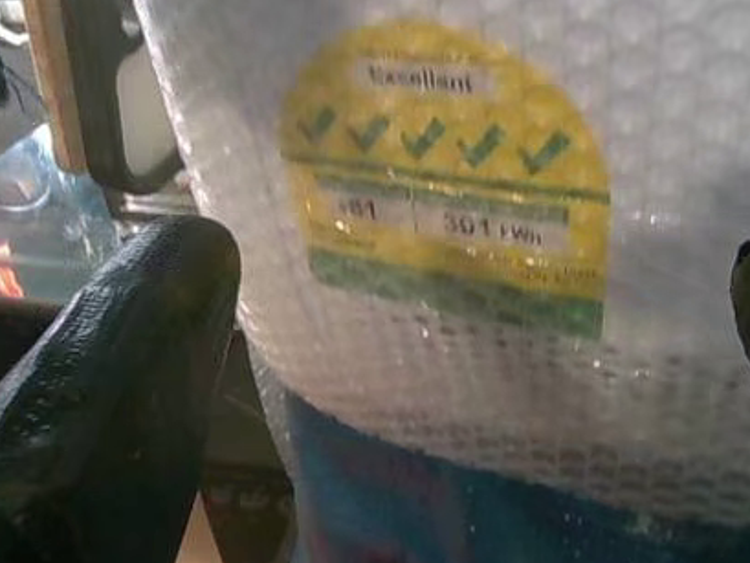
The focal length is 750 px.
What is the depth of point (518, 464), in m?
0.221
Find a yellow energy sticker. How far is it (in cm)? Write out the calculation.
Location: (446, 173)
Endpoints: (282, 136), (610, 196)
Apparent span = √((610 − 282)² + (196 − 136)²) = 333 px
Physical span ≈ 7.6 cm
Distance from the camera = focal length × physical span / apparent span = 750 × 7.6 / 333 = 17.1 cm
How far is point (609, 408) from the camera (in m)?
0.190
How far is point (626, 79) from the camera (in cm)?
14.0
